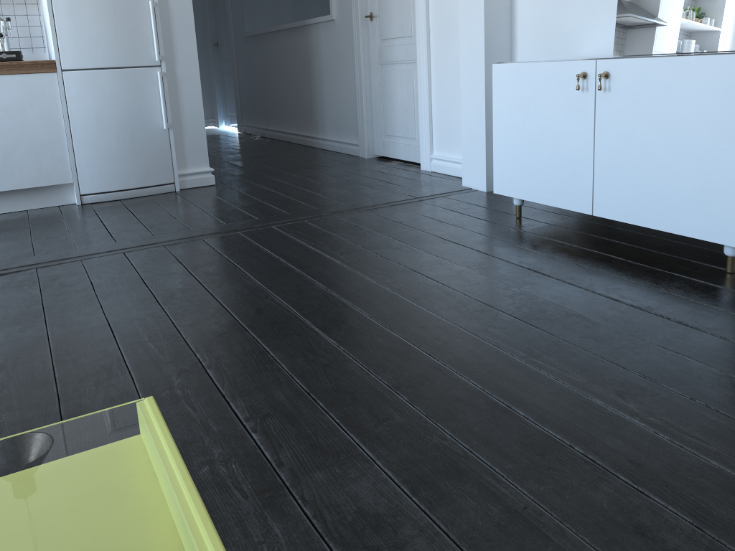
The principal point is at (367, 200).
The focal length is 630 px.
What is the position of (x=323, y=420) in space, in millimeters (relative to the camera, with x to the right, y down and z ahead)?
(-96, 482, 1381)

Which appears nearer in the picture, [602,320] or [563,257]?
[602,320]

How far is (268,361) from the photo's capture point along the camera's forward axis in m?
1.68

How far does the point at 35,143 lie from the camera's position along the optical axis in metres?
3.74

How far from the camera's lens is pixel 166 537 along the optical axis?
28.4 feet

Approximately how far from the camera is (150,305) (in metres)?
2.13

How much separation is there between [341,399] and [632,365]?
2.37 feet

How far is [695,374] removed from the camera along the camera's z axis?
1496 mm

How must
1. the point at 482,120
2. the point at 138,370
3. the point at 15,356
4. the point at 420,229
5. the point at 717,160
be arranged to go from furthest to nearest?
1. the point at 482,120
2. the point at 420,229
3. the point at 717,160
4. the point at 15,356
5. the point at 138,370

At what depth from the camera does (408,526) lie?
41.5 inches

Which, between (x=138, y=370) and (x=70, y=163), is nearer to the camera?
(x=138, y=370)

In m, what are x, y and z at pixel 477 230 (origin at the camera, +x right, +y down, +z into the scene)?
(0.50, 0.14, 2.86)

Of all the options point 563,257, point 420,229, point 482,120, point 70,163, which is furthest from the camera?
point 70,163

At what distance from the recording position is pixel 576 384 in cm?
148

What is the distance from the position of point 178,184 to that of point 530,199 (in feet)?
7.88

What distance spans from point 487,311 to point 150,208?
95.3 inches

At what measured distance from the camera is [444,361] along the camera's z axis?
162 cm

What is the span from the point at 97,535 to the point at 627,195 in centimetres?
868

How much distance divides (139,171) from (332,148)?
6.88ft

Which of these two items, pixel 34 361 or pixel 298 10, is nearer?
pixel 34 361

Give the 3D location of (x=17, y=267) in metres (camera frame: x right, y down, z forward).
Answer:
(-1.46, 0.28, 2.64)

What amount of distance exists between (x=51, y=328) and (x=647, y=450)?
1708 millimetres

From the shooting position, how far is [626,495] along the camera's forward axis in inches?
43.4
